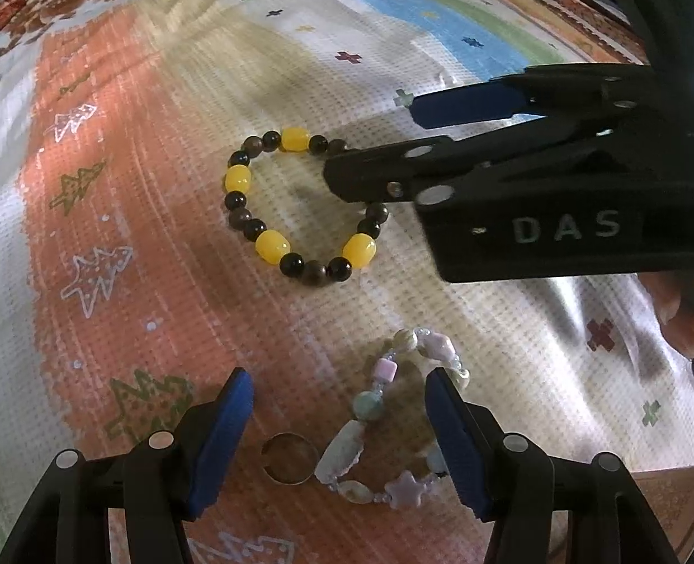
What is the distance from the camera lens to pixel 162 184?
5.84 inches

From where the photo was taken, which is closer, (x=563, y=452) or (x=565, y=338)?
(x=563, y=452)

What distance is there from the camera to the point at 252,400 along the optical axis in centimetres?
11.2

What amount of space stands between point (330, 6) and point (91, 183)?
0.26 meters

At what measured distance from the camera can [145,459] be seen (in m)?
0.07

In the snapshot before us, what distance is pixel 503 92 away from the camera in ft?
0.41

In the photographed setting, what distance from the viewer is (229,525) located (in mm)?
93

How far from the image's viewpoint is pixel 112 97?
175 mm

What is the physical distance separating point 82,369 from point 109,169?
0.11 m

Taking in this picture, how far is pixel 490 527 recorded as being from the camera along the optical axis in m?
0.10

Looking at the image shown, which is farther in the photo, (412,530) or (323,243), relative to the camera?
(323,243)

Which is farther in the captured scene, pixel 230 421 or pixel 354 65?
pixel 354 65

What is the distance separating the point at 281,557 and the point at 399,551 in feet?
0.14

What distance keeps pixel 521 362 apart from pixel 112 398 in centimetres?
16.9

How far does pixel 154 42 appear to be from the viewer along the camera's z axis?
21.0 centimetres

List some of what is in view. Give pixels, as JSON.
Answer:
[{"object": "thin metal ring", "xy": [289, 457]}]

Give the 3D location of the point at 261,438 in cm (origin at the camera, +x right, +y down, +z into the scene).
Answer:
(-3.0, 5.5, 11.0)

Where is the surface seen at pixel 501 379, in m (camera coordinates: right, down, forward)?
(0.064, 0.040, 0.128)
